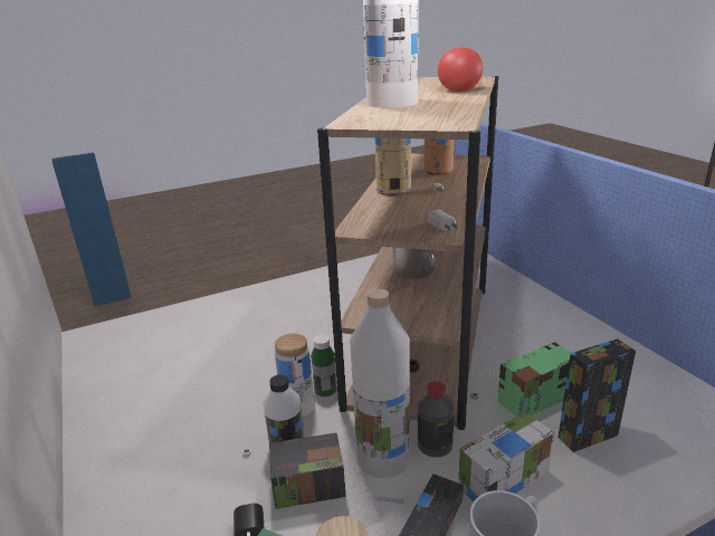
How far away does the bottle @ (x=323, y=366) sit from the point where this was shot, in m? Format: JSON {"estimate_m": 1.051}
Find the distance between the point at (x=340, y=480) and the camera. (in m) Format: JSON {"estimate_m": 0.850}
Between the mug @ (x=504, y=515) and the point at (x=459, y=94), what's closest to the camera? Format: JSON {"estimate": "mug @ (x=504, y=515)"}
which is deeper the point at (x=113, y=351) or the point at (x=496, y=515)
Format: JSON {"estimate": "point at (x=113, y=351)"}
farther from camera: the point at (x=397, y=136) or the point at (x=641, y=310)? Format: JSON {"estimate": "point at (x=641, y=310)"}
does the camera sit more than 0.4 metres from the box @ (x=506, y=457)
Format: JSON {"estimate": true}
